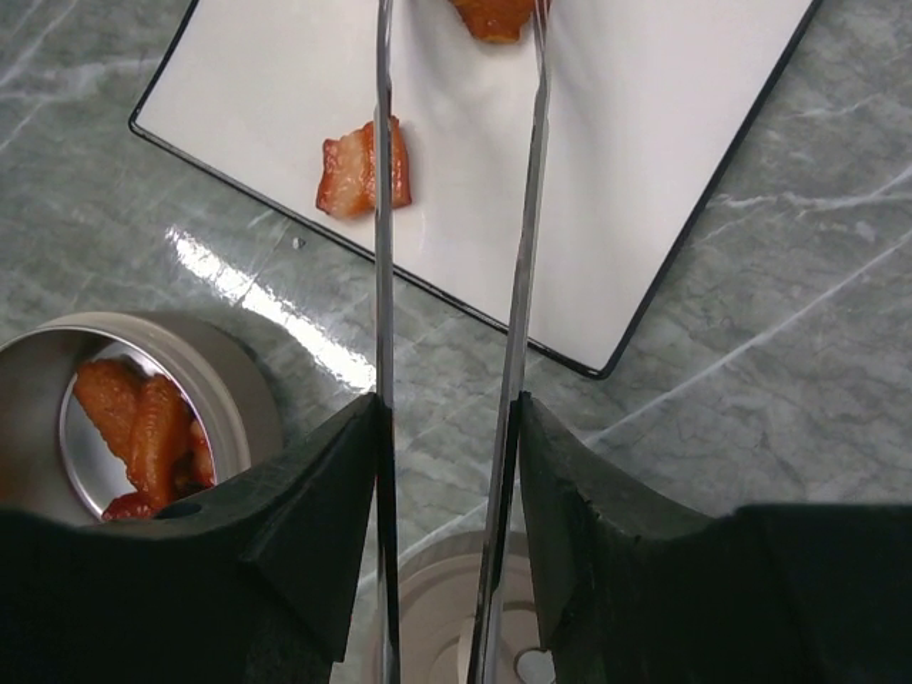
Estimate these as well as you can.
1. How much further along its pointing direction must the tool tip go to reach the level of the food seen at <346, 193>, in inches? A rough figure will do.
4
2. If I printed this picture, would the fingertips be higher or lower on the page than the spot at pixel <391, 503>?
higher
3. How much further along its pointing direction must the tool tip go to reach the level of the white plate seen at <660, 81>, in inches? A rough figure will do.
5
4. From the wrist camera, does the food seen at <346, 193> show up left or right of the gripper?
left
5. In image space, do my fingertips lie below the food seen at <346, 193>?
yes
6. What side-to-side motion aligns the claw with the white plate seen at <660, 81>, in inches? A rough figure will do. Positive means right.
3
